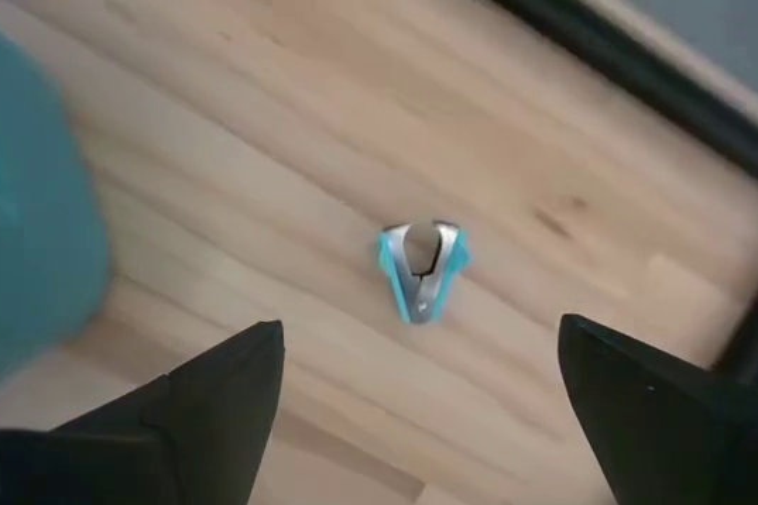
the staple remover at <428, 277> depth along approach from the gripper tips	129mm.
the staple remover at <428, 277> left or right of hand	Right.
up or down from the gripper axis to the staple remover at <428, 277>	Down.
